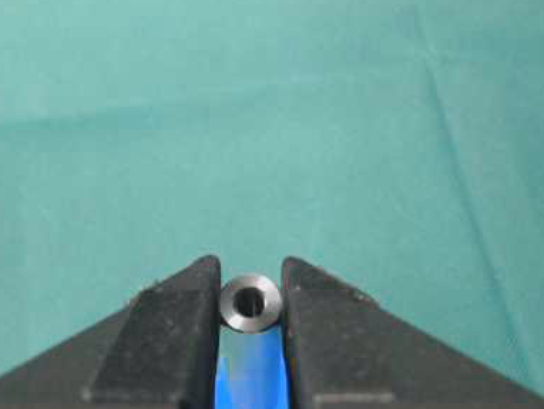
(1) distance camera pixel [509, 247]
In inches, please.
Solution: That's 12.5in.
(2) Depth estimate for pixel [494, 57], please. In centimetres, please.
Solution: Pixel [494, 57] sits about 36.5cm away.
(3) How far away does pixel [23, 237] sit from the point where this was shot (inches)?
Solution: Estimated at 12.8in.
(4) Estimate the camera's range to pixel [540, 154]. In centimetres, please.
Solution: It's 34.0cm away.
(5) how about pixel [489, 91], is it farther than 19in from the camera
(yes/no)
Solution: no
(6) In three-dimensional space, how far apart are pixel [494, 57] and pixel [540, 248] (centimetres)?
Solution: Around 8.6cm, point to point.
